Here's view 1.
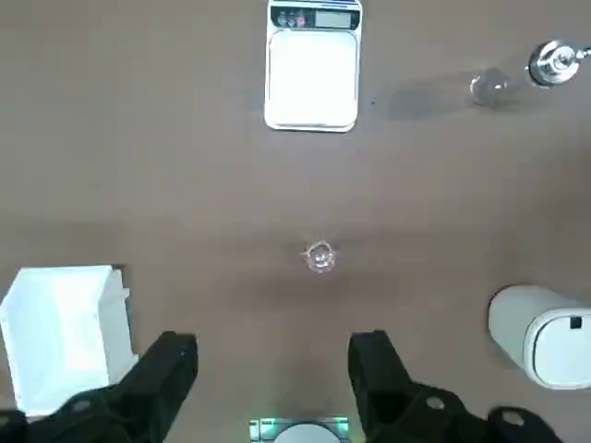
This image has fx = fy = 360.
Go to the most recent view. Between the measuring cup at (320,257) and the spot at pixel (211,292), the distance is 213 mm.
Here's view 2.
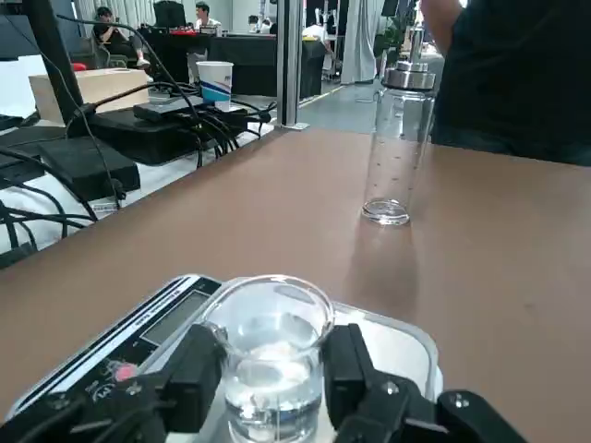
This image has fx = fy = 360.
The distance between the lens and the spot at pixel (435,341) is 263 mm.
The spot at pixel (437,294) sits 309 mm from the camera.
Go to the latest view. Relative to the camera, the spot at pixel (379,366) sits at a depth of 198 mm.
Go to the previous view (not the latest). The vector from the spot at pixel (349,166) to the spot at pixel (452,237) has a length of 229 mm.
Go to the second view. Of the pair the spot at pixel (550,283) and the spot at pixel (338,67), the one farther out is the spot at pixel (338,67).
